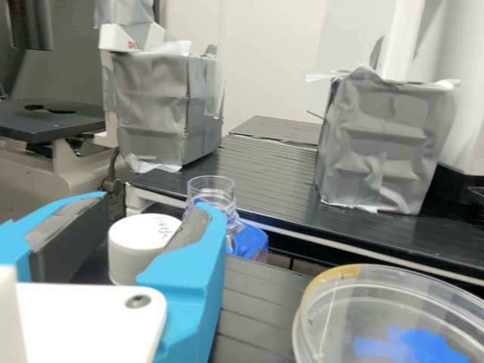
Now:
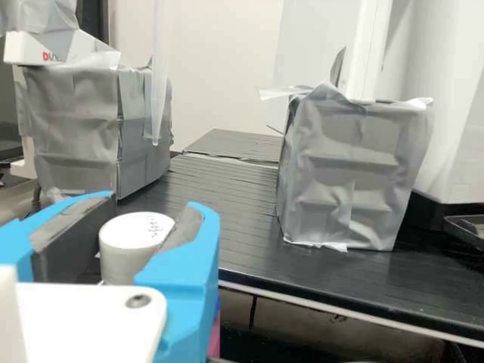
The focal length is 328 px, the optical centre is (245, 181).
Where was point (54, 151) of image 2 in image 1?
[133, 123]
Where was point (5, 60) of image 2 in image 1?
[100, 47]
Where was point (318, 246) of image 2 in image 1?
[351, 208]
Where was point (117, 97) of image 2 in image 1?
[186, 79]
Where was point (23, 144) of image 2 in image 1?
[106, 119]
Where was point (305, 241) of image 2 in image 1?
[340, 203]
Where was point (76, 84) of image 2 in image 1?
[154, 67]
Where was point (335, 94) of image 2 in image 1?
[372, 75]
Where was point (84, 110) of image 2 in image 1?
[159, 89]
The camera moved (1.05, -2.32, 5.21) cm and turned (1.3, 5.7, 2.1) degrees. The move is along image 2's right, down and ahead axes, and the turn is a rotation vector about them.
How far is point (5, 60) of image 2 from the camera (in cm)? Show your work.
In image 1: (100, 47)
Lens distortion: small
With the camera's turn undone = (100, 47) rotated by (-1.3, -5.7, -2.1) degrees = (56, 55)
Shift in x = 56 − 5 = 51 px
Pixels from centre = 56 − 245 = -189 px
Depth = (focal length × move right − pixels from centre × move ahead) / shift = (328 × 1.05 − (-189) × 5.21) / 51 = (344.4 − (-984.69)) / 51 = 1329.09 / 51 = 26.1 cm
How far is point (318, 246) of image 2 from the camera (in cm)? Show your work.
In image 1: (351, 208)
Lens distortion: small
With the camera's turn undone = (351, 208) rotated by (-1.3, -5.7, -2.1) degrees = (317, 211)
Shift in y = 211 − 246 = -35 px
Pixels from centre = 211 − 181 = 30 px
Depth = (focal length × move down − pixels from centre × move ahead) / shift = (328 × (-2.32) − 30 × 5.21) / (-35) = (-760.96 − 156.3) / (-35) = -917.26 / (-35) = 26.2 cm
